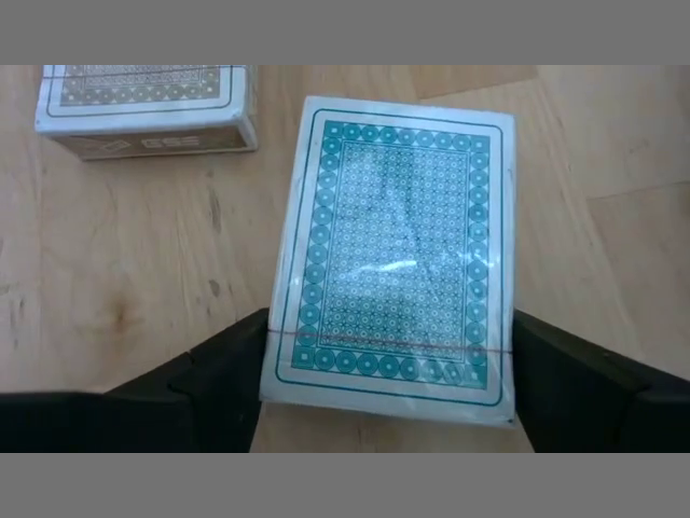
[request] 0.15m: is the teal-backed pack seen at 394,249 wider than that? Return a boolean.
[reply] false
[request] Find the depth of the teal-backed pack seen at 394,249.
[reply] 0.093m
